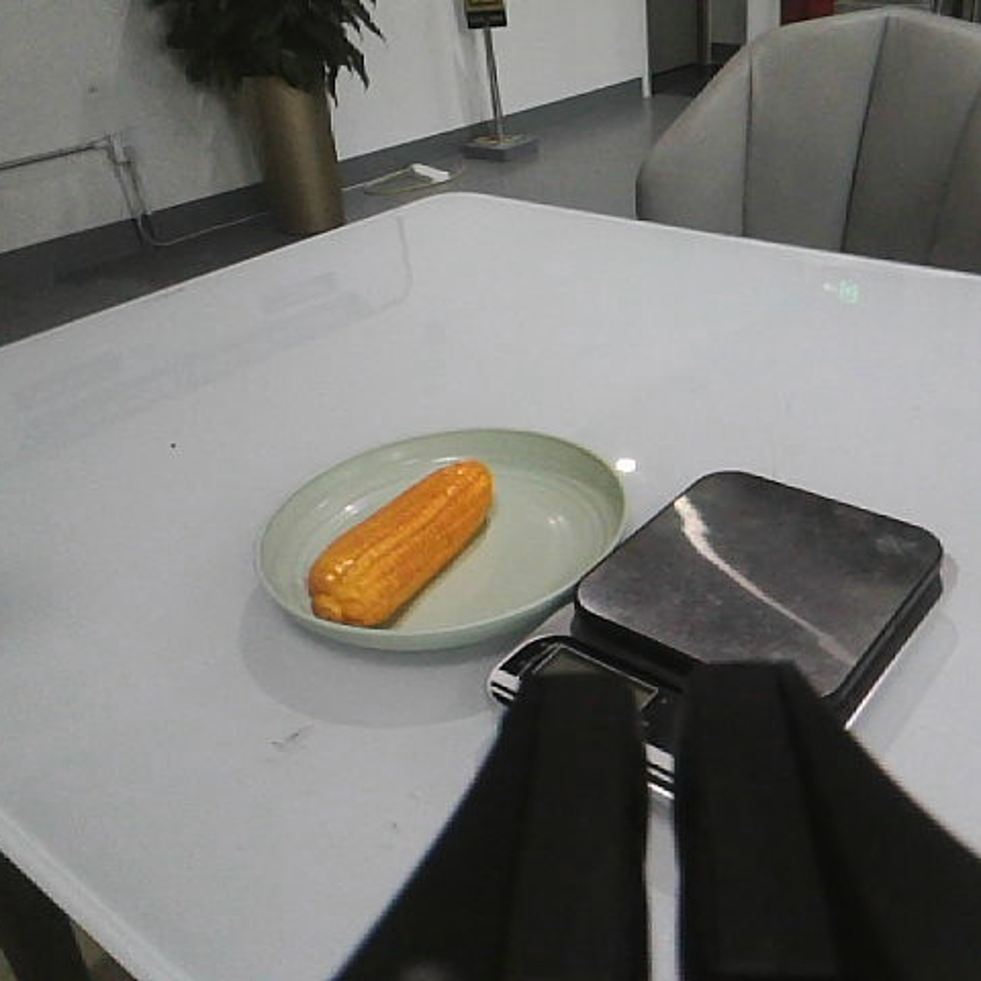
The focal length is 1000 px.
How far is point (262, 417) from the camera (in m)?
0.723
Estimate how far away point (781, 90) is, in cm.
122.2
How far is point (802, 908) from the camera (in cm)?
7.6
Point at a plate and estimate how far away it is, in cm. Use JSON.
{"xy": [556, 509], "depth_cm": 58.3}
